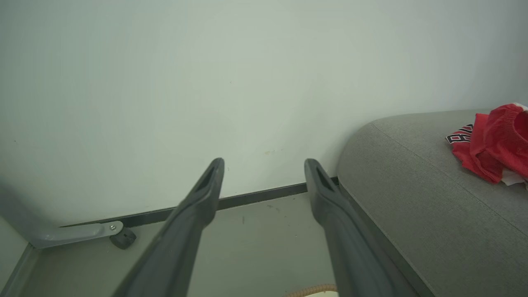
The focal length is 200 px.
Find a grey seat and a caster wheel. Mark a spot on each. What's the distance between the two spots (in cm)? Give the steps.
Grey seat: pixel (450, 218), depth ≈ 37.5 cm
Caster wheel: pixel (123, 238), depth ≈ 53.0 cm
Offset across the image ≈ 75.0 cm
Depth offset = 53.0 − 37.5 = 15.5 cm
Distance = √(offset across the image² + depth offset²) = √(75.0² + 15.5²) = 76.6 cm
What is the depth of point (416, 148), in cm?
46.1
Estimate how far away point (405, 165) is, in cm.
45.9
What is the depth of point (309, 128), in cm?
59.7
